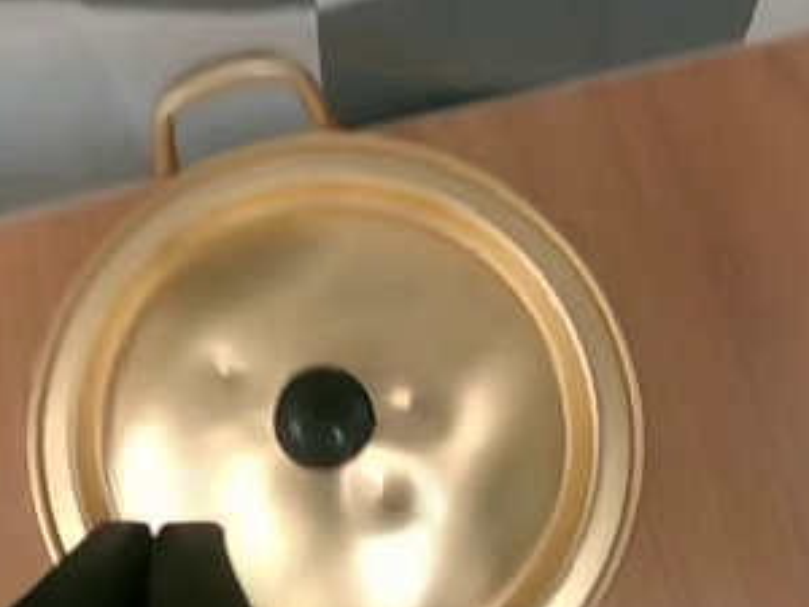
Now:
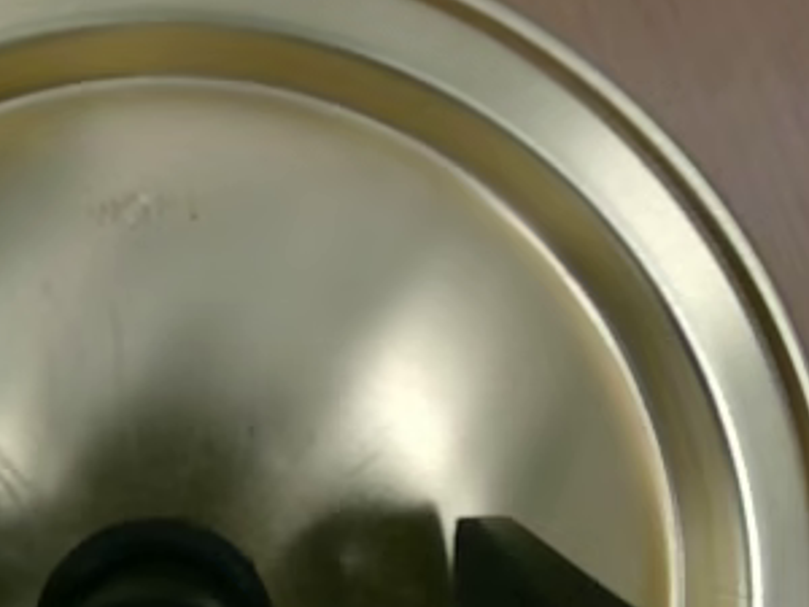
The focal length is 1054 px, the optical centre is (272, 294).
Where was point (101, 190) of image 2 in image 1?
[332, 245]
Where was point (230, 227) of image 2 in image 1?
[385, 269]
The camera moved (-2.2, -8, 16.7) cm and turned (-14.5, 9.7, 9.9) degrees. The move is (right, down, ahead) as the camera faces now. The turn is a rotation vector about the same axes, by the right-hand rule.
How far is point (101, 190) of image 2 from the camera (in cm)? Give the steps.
In image 1: (332, 245)
Lens distortion: small
Without the rotation = (332, 245) rotated by (14.5, -9.7, -9.9) degrees = (118, -26)
Disparity in y = -26 − 190 = -216 px
Pixels from centre = -26 − 294 = -320 px
Depth = (focal length × move down − pixels from centre × move ahead) / disparity = (1054 × (-8) − (-320) × 16.7) / (-216) = (-8432 − (-5344)) / (-216) = -3088 / (-216) = 14.3 cm
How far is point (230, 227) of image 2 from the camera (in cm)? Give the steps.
In image 1: (385, 269)
Lens distortion: small
Without the rotation = (385, 269) rotated by (14.5, -9.7, -9.9) degrees = (177, -9)
Disparity in y = -9 − 227 = -236 px
Pixels from centre = -9 − 294 = -303 px
Depth = (focal length × move down − pixels from centre × move ahead) / disparity = (1054 × (-8) − (-303) × 16.7) / (-236) = (-8432 − (-5060.1)) / (-236) = -3371.9 / (-236) = 14.3 cm
